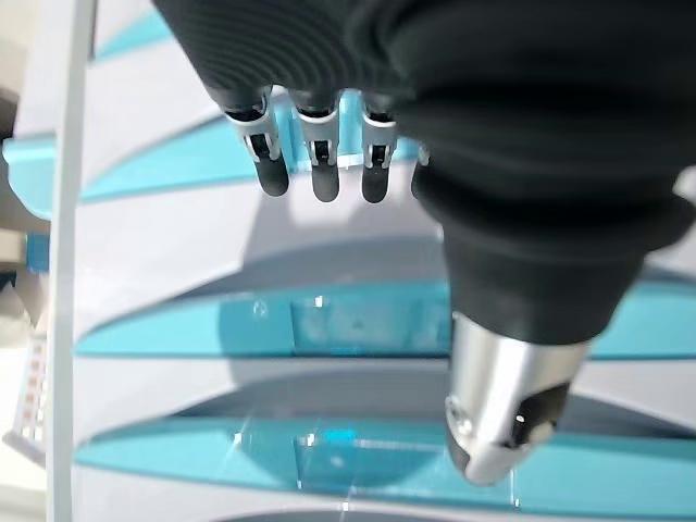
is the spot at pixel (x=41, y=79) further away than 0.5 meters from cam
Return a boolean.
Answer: false
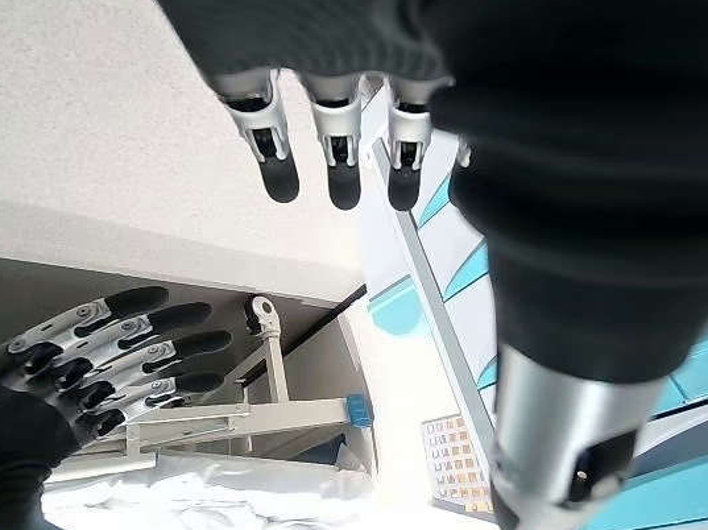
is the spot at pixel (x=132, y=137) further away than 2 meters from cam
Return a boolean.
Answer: false
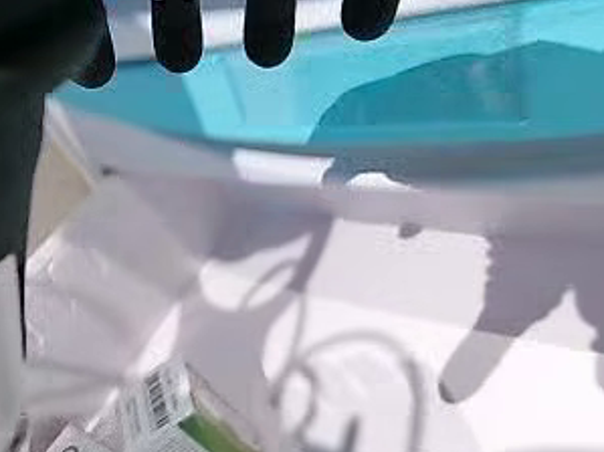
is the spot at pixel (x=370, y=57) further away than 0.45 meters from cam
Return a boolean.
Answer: false
